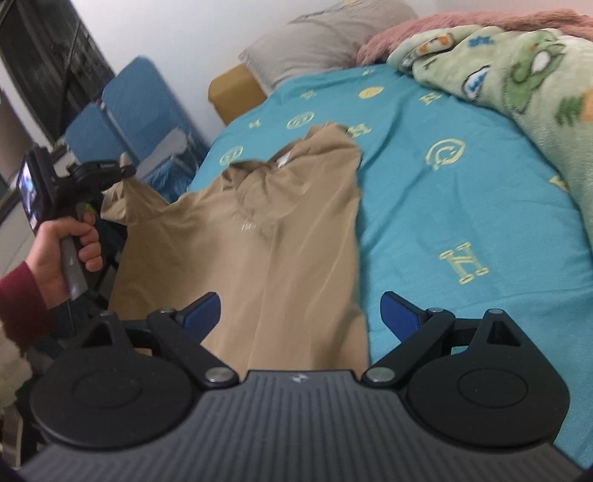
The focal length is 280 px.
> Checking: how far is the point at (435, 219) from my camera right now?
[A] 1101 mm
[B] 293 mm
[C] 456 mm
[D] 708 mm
[B] 293 mm
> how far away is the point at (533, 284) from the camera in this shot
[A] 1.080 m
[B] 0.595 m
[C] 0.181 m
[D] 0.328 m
[C] 0.181 m
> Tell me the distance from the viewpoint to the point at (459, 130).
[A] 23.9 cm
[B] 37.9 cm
[B] 37.9 cm
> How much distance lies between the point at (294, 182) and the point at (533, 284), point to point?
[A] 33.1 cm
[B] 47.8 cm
[A] 33.1 cm
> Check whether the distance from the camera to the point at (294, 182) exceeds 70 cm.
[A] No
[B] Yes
[A] No
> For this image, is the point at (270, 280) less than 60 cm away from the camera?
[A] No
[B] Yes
[B] Yes
